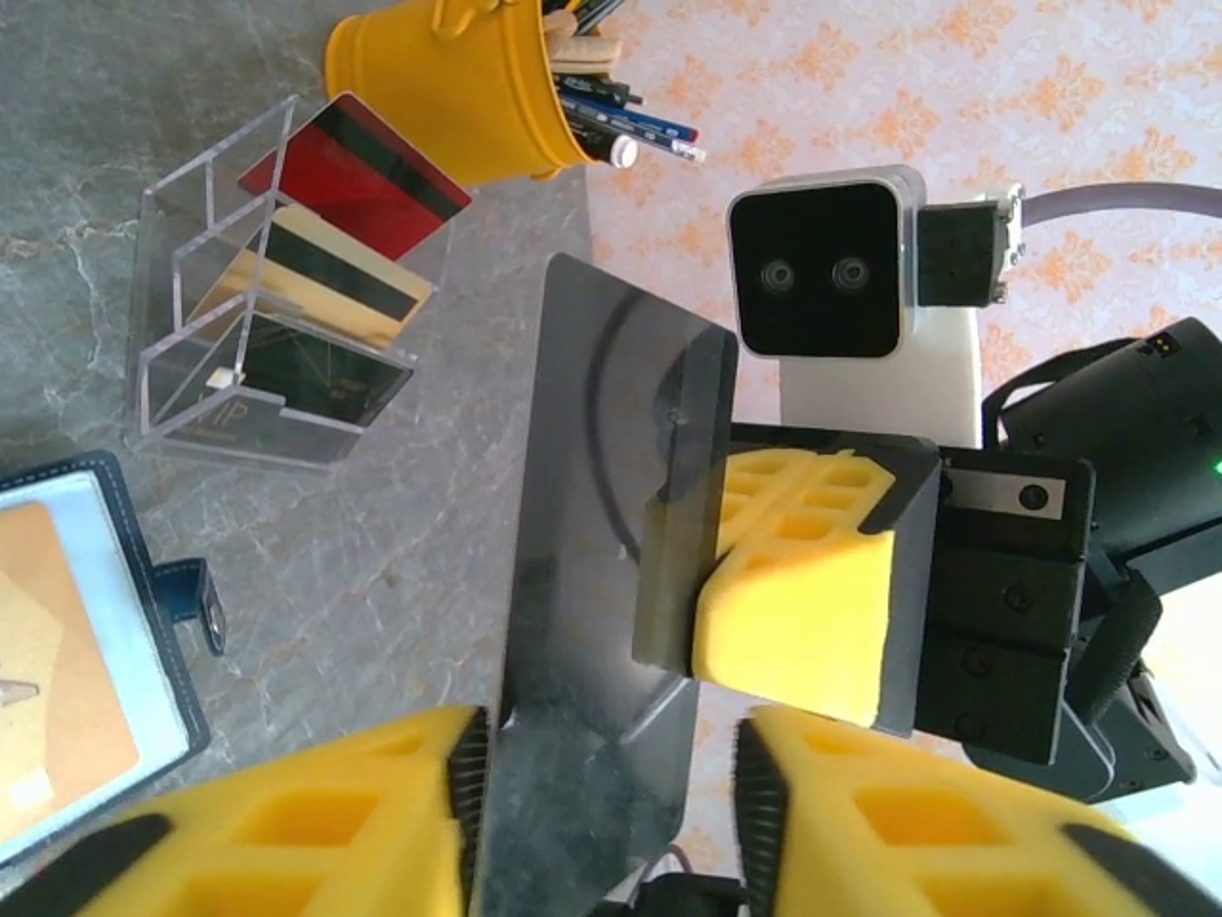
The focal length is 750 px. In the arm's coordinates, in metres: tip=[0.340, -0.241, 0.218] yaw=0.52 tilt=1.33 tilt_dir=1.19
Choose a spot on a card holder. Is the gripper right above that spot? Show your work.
Card holder: pixel (96, 663)
Where the gripper would land: (556, 735)
Error right in the picture ≈ 0.069 m (measured parallel to the ground, though from here the point appears left of the landing spot)
Error up in the picture ≈ 0.001 m
Picture right, in the arm's axes = (cos(yaw), sin(yaw)) = (cos(0.52), sin(0.52)) = (0.868, 0.497)
Picture up, in the arm's axes = (-sin(yaw), cos(yaw)) = (-0.497, 0.868)
Move = error right * picture right + error up * picture up = 0.069 * (0.868, 0.497) + 0.001 * (-0.497, 0.868) = (0.059, 0.035) m
Target = tip + move = (0.340, -0.241) + (0.059, 0.035) = (0.399, -0.206) m
Length of the move = sqrt(0.059^2 + 0.035^2) = 0.069 m
Lined up (within 0.02 m)? 0.069 >= 0.02, so no
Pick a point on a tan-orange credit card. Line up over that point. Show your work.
Tan-orange credit card: pixel (65, 734)
Where the gripper would land: (556, 735)
Error right in the picture ≈ 0.066 m (measured parallel to the ground, though from here the point appears left of the landing spot)
Error up in the picture ≈ -0.018 m
Picture right, in the arm's axes = (cos(yaw), sin(yaw)) = (cos(0.52), sin(0.52)) = (0.868, 0.497)
Picture up, in the arm's axes = (-sin(yaw), cos(yaw)) = (-0.497, 0.868)
Move = error right * picture right + error up * picture up = 0.066 * (0.868, 0.497) + (-0.018) * (-0.497, 0.868) = (0.066, 0.017) m
Target = tip + move = (0.340, -0.241) + (0.066, 0.017) = (0.406, -0.224) m
Length of the move = sqrt(0.066^2 + 0.017^2) = 0.068 m
Already lined up (within 0.02 m)? 0.068 >= 0.02, so no
